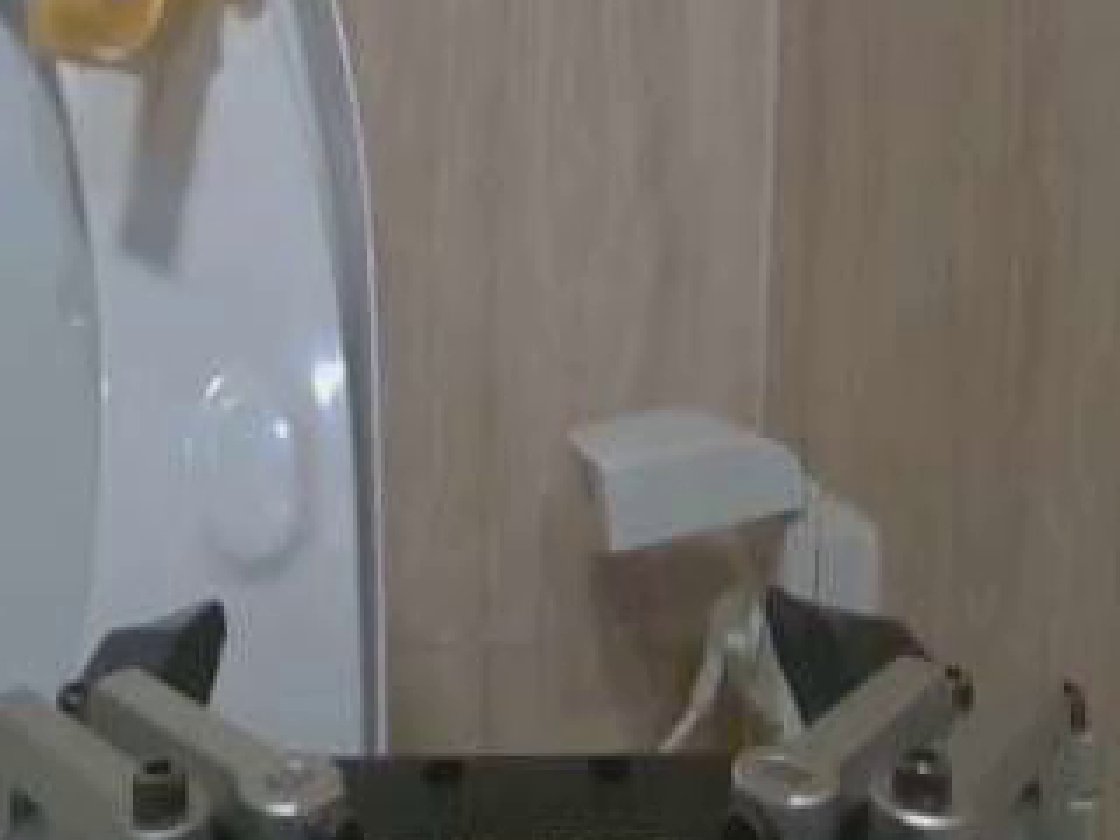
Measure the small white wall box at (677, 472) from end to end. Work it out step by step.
Physical size ≈ 10.9 cm
Edges: (594, 491), (785, 448)
Size in pixels = sqrt((785 - 594)^2 + (491 - 448)^2) = 196 px
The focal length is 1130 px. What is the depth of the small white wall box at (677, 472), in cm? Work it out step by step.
Distance from the camera = focal length * physical size / size in pixels = 1130 * 10.9 / 196 = 62.8 cm
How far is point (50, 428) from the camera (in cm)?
41.3
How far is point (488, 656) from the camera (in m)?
0.627
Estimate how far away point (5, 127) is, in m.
0.427
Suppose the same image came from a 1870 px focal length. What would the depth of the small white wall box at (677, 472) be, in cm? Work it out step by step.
Distance from the camera = focal length * physical size / size in pixels = 1870 * 10.9 / 196 = 104.0 cm
